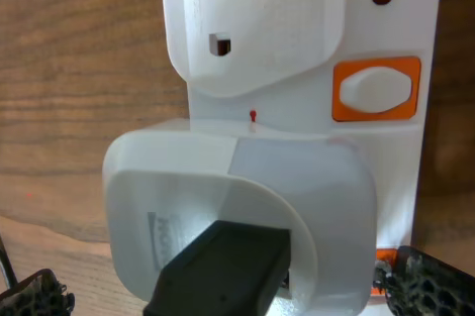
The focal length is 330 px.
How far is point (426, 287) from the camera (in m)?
0.078
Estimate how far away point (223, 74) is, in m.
0.092
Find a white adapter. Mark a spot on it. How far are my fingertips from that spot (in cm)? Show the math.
Where the fingertips would meet: at (211, 286), depth ~ 9.5 cm
White adapter: at (301, 58), depth ~ 8.3 cm
Ahead = object depth - fingertip depth = 8.3 - 9.5 = -1.2 cm
Right of the fingertips ~ 2.3 cm
Down from the fingertips ~ -6.2 cm
Straight-line distance = sqrt(ahead**2 + right**2 + down**2) = sqrt((-1.2)**2 + 2.3**2 + (-6.2)**2) = 6.7 cm
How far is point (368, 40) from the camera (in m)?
0.079
